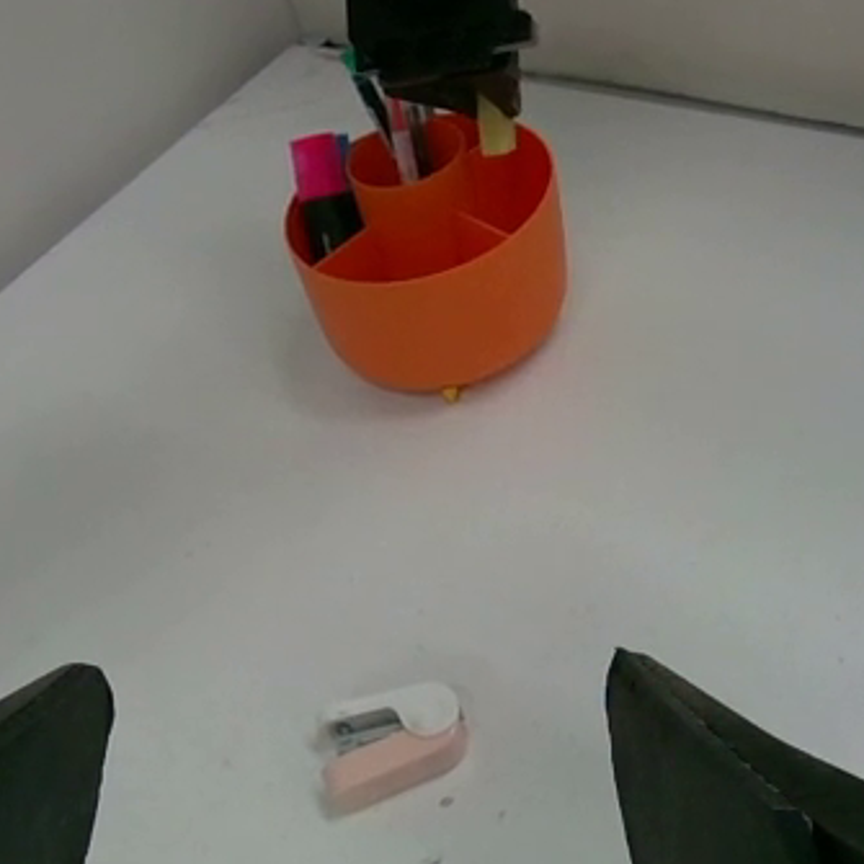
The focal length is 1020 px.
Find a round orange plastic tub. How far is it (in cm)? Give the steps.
Pixel: (442, 295)
Opposite edges: (308, 293), (560, 220)
Size in the image = √((560 − 308)² + (293 − 220)²) = 262 px
True size ≈ 13.5 cm
Distance = focal length × true size / size in the image = 1020 × 13.5 / 262 = 52.6 cm
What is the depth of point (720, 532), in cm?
47.9
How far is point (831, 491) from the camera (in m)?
0.48
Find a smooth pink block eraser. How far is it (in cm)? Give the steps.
Pixel: (395, 762)
Opposite edges: (325, 792), (464, 736)
Size in the image = √((464 − 325)² + (792 − 736)²) = 150 px
True size ≈ 6.3 cm
Distance = focal length × true size / size in the image = 1020 × 6.3 / 150 = 42.8 cm
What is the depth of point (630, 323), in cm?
57.8
